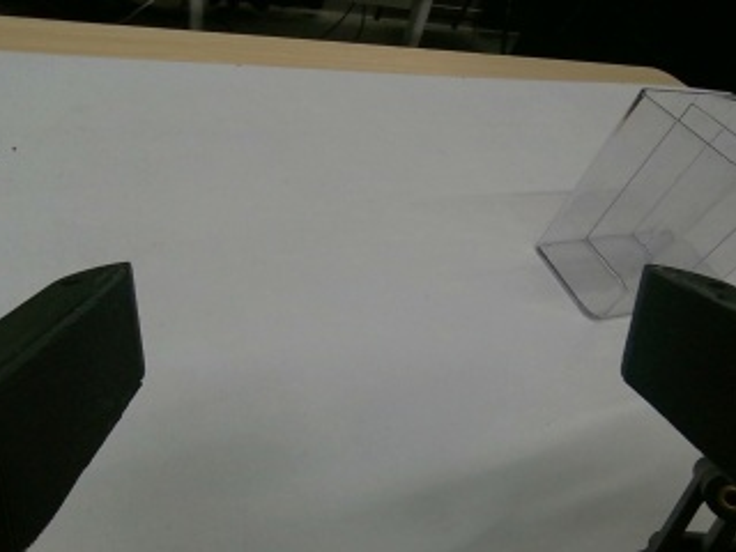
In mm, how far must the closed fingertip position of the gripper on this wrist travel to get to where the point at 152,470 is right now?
115

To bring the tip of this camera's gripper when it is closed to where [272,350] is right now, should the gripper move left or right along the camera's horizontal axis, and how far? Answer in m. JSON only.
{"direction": "left", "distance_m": 0.046}

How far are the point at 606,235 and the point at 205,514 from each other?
0.748 ft

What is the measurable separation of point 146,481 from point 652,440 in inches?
8.42

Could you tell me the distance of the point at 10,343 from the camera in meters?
0.061

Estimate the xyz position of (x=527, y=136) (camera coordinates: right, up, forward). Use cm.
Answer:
(12.6, 11.1, 40.0)

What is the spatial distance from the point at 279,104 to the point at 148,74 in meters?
0.089

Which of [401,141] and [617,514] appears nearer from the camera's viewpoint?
[617,514]

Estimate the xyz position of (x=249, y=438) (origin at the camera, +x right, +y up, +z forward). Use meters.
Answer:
(-0.044, -0.060, 0.183)

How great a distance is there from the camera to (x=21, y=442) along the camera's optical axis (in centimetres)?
5.9

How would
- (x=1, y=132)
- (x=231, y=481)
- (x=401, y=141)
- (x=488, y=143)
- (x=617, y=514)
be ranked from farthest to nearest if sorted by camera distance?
(x=488, y=143) → (x=401, y=141) → (x=1, y=132) → (x=617, y=514) → (x=231, y=481)

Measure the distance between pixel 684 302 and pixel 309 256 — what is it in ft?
0.615

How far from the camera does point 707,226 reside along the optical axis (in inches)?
9.01

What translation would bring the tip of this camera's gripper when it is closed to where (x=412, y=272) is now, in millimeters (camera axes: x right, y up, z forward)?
(18, 4, 152)

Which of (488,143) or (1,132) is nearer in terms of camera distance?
(1,132)

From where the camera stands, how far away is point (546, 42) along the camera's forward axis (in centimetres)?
138.9

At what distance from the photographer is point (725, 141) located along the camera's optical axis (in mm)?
289

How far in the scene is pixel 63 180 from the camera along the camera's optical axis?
245 millimetres

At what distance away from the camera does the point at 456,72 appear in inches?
19.69

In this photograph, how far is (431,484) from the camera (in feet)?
0.621

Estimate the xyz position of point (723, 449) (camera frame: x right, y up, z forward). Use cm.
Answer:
(5.5, -2.7, 7.9)

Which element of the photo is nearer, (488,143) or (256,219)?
(256,219)

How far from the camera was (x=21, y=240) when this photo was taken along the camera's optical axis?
0.702 ft

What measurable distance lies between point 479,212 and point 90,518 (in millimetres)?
253

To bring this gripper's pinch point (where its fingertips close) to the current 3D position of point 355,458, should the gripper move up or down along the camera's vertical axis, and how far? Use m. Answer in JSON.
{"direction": "down", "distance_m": 0.067}

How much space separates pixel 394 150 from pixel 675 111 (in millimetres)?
160

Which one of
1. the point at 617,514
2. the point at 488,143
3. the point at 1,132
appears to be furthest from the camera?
the point at 488,143
